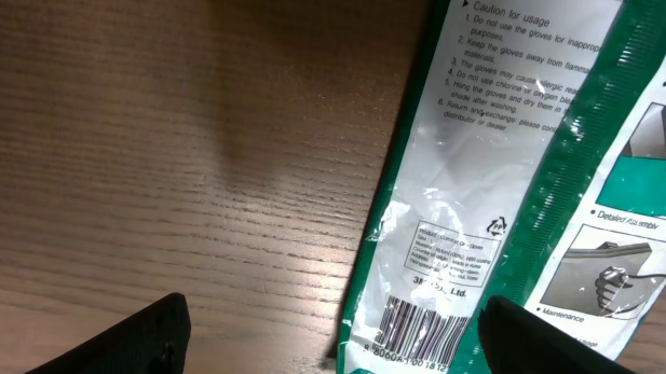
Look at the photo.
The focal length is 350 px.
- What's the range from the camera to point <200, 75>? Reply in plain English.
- Relative to the camera, point <200, 75> sits at a depth of 128 mm.
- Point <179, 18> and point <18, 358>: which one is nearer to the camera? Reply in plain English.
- Of point <18, 358> and point <179, 18>, the one nearer the lens is point <179, 18>.
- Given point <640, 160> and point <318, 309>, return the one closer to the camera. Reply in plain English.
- Of point <640, 160> and point <318, 309>, the camera is closer to point <640, 160>.
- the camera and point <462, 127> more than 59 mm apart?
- Yes
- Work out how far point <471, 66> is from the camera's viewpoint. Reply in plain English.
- In this image, the depth of point <471, 66> is roughly 119 mm.
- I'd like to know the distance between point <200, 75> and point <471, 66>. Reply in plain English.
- Taking depth into account, point <200, 75> and point <471, 66> are 96 mm apart.
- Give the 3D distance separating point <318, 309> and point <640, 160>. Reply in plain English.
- Measured point to point, point <318, 309> and point <640, 160> are 141 mm apart.
